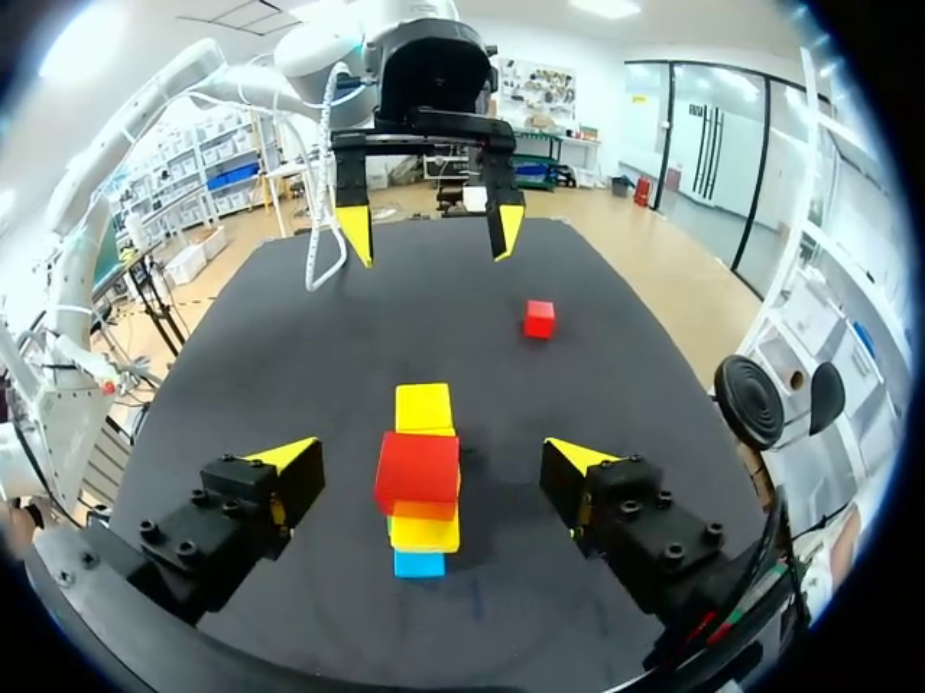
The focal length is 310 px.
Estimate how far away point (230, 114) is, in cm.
257.3
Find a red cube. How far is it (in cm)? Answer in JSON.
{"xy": [541, 311], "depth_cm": 31.9}
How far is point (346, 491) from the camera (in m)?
0.204
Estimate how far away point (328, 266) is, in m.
0.466
